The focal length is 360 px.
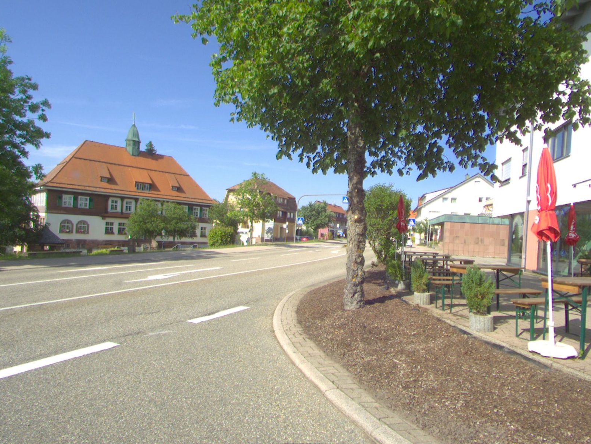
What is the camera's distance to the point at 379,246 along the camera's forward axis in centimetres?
1578

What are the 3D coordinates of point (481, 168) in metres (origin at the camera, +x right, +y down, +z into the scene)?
(3.98, -1.10, 7.71)

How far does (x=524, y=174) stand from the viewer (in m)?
17.0

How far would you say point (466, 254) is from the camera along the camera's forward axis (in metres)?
31.5

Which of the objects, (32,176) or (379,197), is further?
(32,176)

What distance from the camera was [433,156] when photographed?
6813mm

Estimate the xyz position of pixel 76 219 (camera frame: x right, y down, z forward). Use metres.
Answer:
(-33.21, -0.40, 55.48)

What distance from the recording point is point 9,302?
7.43 m

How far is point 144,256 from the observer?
1890cm

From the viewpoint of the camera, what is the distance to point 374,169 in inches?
325

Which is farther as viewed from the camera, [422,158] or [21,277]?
[21,277]

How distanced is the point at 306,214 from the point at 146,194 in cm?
2826

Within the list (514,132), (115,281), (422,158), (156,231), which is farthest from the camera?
(156,231)

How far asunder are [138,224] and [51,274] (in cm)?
4327

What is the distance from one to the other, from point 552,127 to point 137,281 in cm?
1076

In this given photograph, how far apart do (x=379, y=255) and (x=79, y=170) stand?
56.6 m

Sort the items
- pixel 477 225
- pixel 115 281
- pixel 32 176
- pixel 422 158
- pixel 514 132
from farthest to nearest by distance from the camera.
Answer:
1. pixel 477 225
2. pixel 32 176
3. pixel 115 281
4. pixel 422 158
5. pixel 514 132

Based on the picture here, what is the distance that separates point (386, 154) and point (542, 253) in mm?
10819

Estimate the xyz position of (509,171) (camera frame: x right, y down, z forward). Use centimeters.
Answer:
(1132, -253, 1902)

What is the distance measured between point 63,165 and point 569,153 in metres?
64.4

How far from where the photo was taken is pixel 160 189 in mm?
65159

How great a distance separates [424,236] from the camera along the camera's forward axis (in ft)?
217

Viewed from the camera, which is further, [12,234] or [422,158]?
[12,234]
